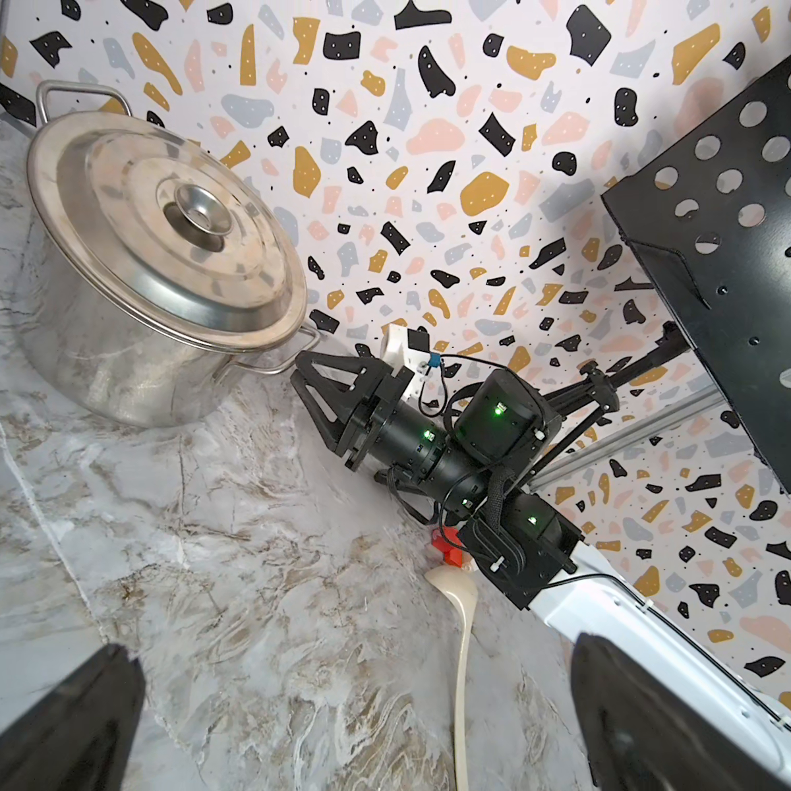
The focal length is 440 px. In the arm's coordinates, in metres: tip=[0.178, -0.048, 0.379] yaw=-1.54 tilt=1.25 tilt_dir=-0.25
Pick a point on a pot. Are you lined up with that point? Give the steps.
Pot: at (160, 287)
Going straight down, the gripper lands at: (22, 754)
Offset right in the image: about -0.049 m (as if seen from straight overhead; perspective puts the point's pixel right of the landing spot)
Offset up in the image: about 0.281 m
Image right, in the arm's axes = (cos(yaw), sin(yaw)) = (cos(-1.54), sin(-1.54)) = (0.031, -1.000)
Image up, in the arm's axes = (-sin(yaw), cos(yaw)) = (1.000, 0.031)
Move = offset right * image right + offset up * image up = -0.049 * (0.031, -1.000) + 0.281 * (1.000, 0.031) = (0.279, 0.058) m
Target = tip + move = (0.178, -0.048) + (0.279, 0.058) = (0.457, 0.010) m
Length of the move = sqrt(0.279^2 + 0.058^2) = 0.285 m
Lined up (within 0.02 m)? 0.285 >= 0.02, so no
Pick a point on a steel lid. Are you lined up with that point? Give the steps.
Steel lid: at (160, 226)
Going straight down, the gripper lands at: (22, 754)
Offset right in the image: about -0.068 m (as if seen from straight overhead; perspective puts the point's pixel right of the landing spot)
Offset up in the image: about 0.337 m
Image right, in the arm's axes = (cos(yaw), sin(yaw)) = (cos(-1.54), sin(-1.54)) = (0.031, -1.000)
Image up, in the arm's axes = (-sin(yaw), cos(yaw)) = (1.000, 0.031)
Move = offset right * image right + offset up * image up = -0.068 * (0.031, -1.000) + 0.337 * (1.000, 0.031) = (0.335, 0.078) m
Target = tip + move = (0.178, -0.048) + (0.335, 0.078) = (0.513, 0.030) m
Length of the move = sqrt(0.335^2 + 0.078^2) = 0.344 m
Lined up (within 0.02 m)? 0.344 >= 0.02, so no
